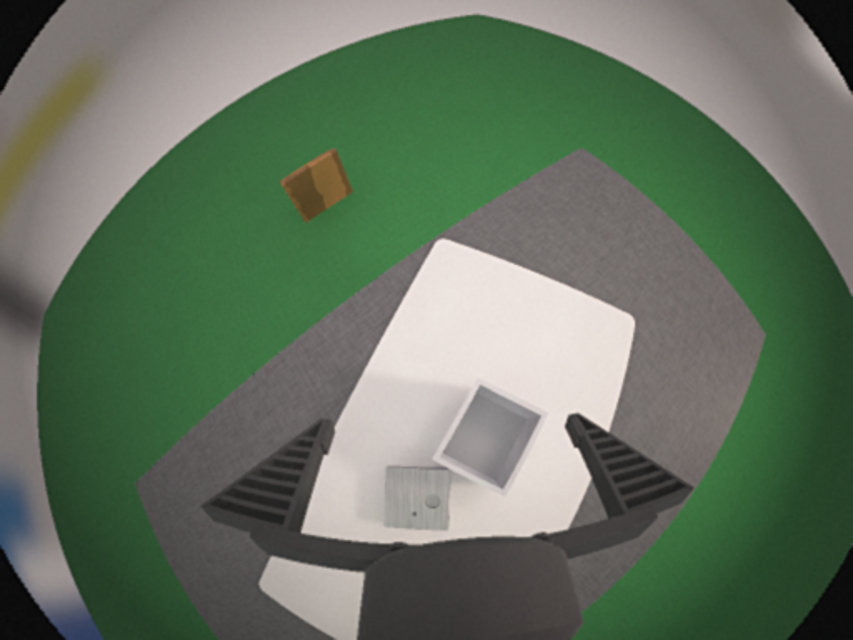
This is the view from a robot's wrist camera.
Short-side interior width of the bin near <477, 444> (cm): 7
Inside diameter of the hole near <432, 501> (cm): 2
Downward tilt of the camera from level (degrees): 68
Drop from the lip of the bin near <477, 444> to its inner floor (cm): 6
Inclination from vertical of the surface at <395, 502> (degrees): 90
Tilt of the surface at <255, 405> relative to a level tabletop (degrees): 0
